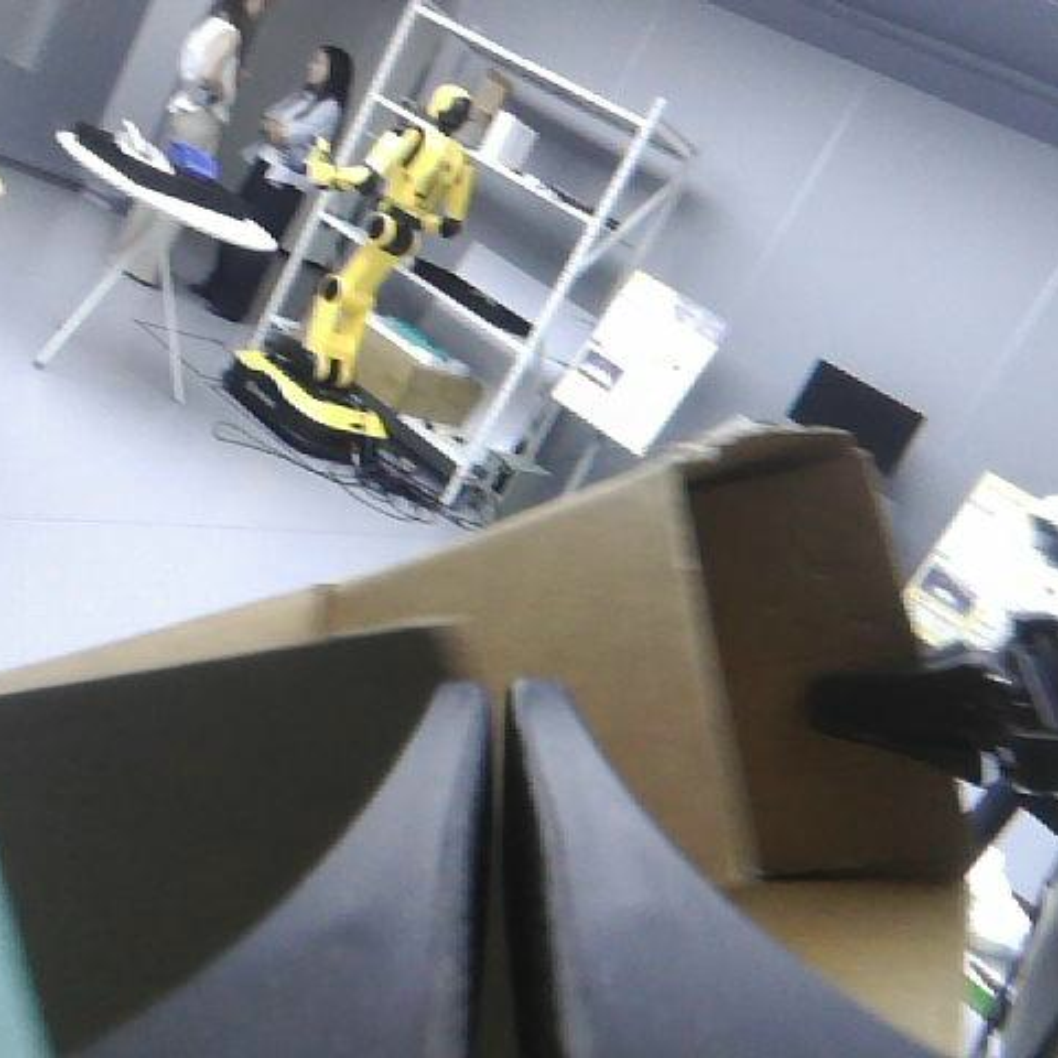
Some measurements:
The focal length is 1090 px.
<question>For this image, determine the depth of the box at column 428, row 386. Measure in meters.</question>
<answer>4.957 meters</answer>
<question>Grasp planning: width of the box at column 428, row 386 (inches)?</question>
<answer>13.0 inches</answer>
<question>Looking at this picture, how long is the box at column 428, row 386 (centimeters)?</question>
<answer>59.5 centimeters</answer>
